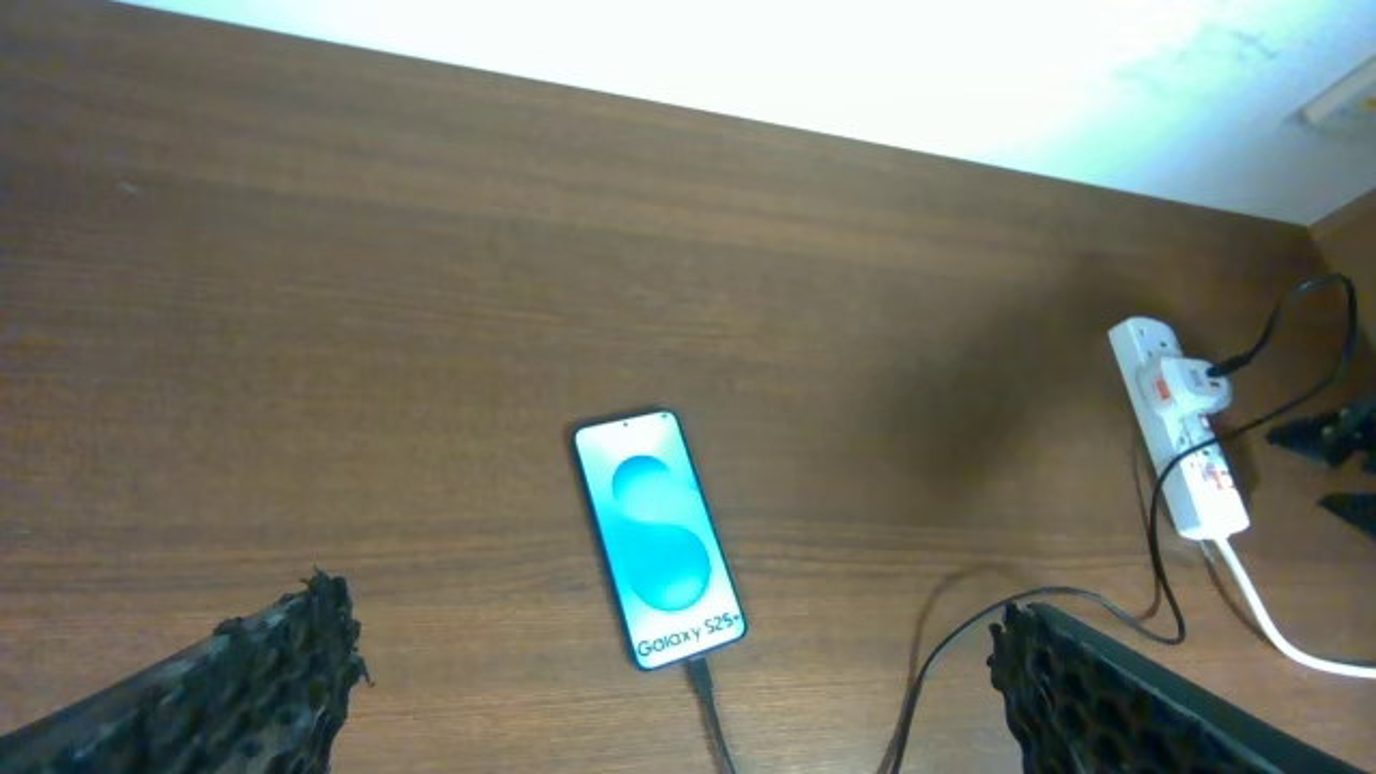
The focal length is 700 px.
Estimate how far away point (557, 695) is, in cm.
39.8
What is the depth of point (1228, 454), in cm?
65.7
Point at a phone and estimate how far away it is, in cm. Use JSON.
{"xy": [652, 517], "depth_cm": 45.4}
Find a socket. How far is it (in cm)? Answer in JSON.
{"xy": [1200, 495], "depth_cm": 58.9}
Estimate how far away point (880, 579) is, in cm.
49.1
